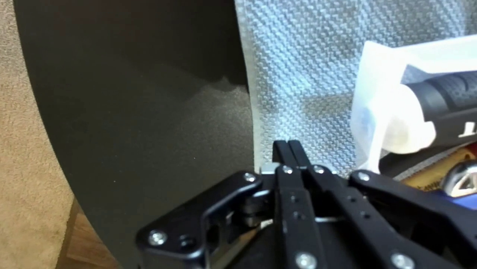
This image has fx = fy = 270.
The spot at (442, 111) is 54 mm above the work surface.
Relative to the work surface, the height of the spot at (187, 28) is 0 mm.
